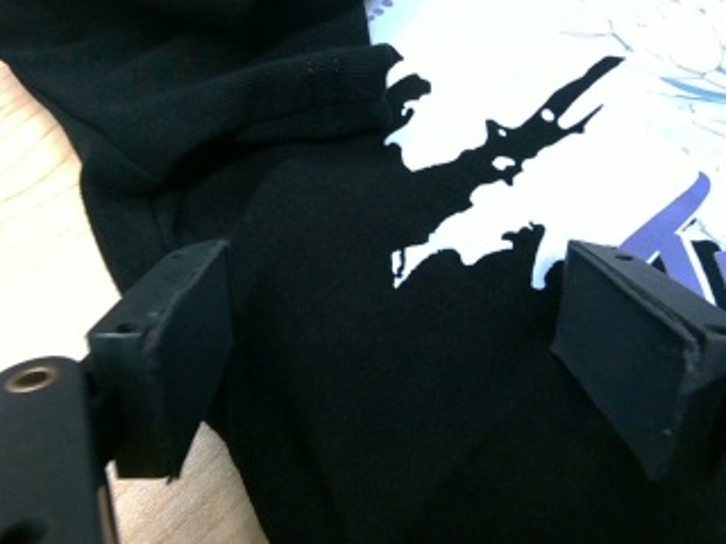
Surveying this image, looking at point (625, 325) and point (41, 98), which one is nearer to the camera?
point (625, 325)

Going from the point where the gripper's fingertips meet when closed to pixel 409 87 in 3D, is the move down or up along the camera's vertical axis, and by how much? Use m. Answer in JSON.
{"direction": "up", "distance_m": 0.047}

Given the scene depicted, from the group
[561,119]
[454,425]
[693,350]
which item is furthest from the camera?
[561,119]

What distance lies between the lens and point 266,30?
12.2cm

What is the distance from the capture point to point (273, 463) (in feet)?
0.27

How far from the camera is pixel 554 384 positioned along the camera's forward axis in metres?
0.09

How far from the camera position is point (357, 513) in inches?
3.12

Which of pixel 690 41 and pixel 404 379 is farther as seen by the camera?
pixel 690 41

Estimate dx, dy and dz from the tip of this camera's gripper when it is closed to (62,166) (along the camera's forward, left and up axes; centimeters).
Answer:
(1.3, 8.5, 2.9)

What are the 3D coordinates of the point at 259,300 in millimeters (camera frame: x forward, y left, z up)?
(95, 20, -5)

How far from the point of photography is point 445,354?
0.09 metres

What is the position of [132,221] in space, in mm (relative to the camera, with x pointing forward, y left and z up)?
(102, 48, 11)

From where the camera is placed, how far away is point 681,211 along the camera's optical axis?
0.336 ft

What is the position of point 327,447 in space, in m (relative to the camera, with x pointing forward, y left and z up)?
(0.084, 0.006, -0.030)

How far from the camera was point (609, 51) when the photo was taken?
122 millimetres

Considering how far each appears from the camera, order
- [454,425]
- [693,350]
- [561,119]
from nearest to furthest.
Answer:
[693,350]
[454,425]
[561,119]

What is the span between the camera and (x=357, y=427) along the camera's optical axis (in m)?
0.09

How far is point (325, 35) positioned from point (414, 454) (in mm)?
101

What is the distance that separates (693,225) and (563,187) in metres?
0.03

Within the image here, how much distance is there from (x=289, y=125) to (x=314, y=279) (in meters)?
0.04

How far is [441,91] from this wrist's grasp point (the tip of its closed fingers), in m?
0.05

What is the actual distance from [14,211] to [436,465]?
0.12 m

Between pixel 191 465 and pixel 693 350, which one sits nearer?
pixel 693 350

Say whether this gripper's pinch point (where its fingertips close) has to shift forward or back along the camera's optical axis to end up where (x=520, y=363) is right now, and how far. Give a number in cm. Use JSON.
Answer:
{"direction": "back", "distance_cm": 2.0}

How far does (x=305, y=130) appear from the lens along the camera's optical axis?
11.0 cm

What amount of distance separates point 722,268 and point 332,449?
83 mm
